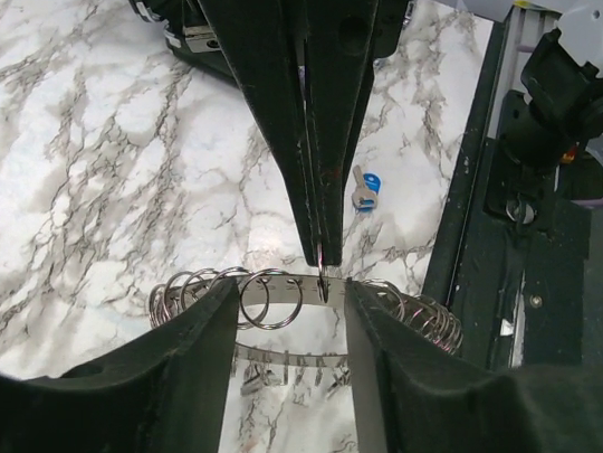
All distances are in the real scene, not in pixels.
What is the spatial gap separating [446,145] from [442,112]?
53 millimetres

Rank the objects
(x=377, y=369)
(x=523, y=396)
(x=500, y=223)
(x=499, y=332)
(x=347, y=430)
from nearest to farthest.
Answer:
(x=523, y=396)
(x=377, y=369)
(x=347, y=430)
(x=499, y=332)
(x=500, y=223)

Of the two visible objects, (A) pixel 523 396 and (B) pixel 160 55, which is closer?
(A) pixel 523 396

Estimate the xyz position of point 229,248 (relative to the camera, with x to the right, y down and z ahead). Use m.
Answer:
(-0.065, 0.020, 0.396)

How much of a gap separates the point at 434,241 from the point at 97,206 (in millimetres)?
322

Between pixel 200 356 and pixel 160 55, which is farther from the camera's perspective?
pixel 160 55

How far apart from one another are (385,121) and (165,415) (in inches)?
18.60

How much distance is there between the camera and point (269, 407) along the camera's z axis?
0.33m

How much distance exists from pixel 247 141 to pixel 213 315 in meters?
0.37

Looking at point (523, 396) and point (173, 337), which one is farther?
point (173, 337)

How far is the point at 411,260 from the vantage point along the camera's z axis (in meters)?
0.41

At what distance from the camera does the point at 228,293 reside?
13.0 centimetres

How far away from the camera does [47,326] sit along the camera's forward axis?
1.128 feet

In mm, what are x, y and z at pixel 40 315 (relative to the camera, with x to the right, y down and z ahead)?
(-207, 71, 347)

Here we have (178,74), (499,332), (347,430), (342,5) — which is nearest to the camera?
(342,5)

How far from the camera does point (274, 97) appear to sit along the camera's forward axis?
12.0 cm

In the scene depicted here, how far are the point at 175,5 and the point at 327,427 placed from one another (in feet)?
1.53

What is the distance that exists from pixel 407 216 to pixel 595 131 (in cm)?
18.8

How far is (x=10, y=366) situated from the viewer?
32.6cm

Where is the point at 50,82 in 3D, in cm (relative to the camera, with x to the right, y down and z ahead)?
(-26.9, -15.4, 47.3)

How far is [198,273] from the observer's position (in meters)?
0.37

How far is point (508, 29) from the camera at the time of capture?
63.1 cm

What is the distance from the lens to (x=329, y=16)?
0.10 metres
